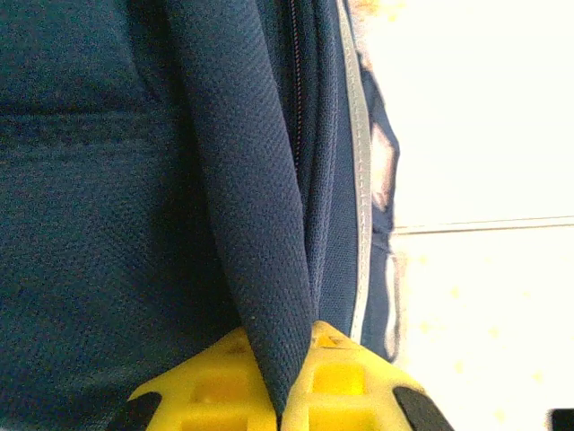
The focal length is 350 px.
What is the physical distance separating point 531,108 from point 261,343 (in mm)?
483

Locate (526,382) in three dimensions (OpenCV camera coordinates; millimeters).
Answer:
(427, 290, 613)

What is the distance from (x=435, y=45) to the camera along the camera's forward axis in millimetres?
354

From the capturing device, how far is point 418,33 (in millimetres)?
344

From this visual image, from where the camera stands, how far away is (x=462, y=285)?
0.72m

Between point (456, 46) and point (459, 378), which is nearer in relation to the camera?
point (456, 46)

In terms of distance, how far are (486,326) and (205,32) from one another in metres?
0.77

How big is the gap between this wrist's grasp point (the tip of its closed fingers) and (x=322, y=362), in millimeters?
24

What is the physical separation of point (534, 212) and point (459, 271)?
7.00 inches

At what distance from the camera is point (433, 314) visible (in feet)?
2.39

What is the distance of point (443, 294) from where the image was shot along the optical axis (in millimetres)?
731

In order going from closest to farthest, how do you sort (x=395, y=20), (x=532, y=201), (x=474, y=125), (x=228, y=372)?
(x=228, y=372) → (x=395, y=20) → (x=474, y=125) → (x=532, y=201)

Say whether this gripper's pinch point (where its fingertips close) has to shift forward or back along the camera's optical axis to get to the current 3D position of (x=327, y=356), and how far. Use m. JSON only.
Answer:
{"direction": "back", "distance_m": 0.021}

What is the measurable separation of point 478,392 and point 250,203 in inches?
29.72

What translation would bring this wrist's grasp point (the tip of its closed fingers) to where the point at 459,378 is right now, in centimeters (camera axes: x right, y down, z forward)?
(33.6, 27.3, 57.1)

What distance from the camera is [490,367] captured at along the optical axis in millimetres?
647

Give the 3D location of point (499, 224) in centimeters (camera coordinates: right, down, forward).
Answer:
(43.8, 1.7, 70.7)

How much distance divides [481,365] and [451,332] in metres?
0.07

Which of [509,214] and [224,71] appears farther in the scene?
[509,214]

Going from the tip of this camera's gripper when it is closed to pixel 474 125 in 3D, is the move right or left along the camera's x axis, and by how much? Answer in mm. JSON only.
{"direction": "right", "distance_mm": 250}

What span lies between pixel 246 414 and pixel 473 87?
0.45 metres

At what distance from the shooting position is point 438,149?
0.52 meters

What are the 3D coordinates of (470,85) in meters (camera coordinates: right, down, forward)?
(0.213, -0.148, 0.397)

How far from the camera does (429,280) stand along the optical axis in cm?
75.5

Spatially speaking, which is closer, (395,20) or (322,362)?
(322,362)

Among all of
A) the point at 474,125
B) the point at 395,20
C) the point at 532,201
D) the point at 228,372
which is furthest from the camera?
the point at 532,201

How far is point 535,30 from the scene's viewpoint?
0.33m
